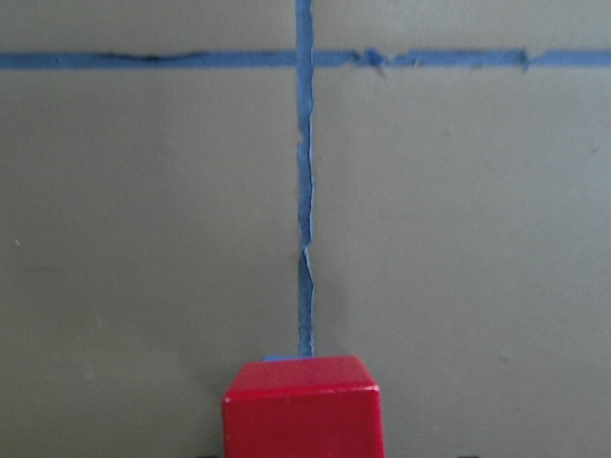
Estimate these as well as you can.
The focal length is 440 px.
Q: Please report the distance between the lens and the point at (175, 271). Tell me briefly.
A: Close to 9.4 inches.
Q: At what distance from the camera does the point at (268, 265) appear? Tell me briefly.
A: 9.5 inches.
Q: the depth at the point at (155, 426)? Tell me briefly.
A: Its depth is about 9.1 inches.
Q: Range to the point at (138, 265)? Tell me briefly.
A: I'd say 9.4 inches.
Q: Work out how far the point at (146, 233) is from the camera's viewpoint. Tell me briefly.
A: About 9.5 inches.
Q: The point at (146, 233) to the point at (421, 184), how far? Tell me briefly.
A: I'd say 6.0 inches.
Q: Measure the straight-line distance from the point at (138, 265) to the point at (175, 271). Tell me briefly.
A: roughly 0.8 inches
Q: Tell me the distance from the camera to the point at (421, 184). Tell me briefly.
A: Around 9.7 inches.
